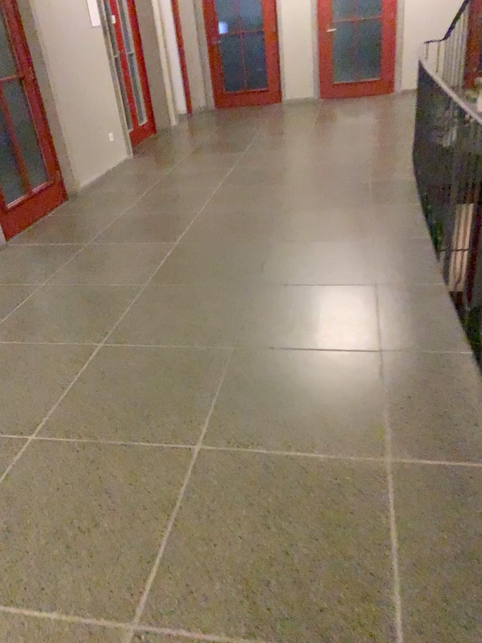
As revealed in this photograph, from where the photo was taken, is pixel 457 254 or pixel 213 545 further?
pixel 457 254

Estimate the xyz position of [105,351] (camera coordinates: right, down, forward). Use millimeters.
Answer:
(-666, 184, 2648)

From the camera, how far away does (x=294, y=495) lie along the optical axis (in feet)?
5.74

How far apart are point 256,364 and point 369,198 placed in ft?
7.80

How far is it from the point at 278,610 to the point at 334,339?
4.44 ft

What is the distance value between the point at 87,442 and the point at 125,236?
2299 mm

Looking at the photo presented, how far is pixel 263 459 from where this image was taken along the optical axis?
190cm

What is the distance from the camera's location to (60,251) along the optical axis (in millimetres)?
3955

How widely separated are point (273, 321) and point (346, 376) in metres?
0.58

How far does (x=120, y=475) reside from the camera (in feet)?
6.25

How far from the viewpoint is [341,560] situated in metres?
1.53

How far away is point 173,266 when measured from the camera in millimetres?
3477

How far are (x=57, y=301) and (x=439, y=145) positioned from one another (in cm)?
236

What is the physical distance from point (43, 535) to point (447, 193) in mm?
2550

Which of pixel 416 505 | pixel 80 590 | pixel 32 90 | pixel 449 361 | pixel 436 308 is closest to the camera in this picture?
pixel 80 590

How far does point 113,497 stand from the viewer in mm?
1817

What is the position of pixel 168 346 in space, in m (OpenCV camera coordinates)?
(-0.35, 0.16, 2.63)

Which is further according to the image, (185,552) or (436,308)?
(436,308)

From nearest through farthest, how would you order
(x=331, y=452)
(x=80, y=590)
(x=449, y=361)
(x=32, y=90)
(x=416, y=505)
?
(x=80, y=590), (x=416, y=505), (x=331, y=452), (x=449, y=361), (x=32, y=90)

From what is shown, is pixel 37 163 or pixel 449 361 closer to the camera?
pixel 449 361

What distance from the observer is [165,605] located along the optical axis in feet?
4.78

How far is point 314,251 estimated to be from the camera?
3453 millimetres

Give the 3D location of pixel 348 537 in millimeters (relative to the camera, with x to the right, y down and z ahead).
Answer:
(325, 663, 1590)
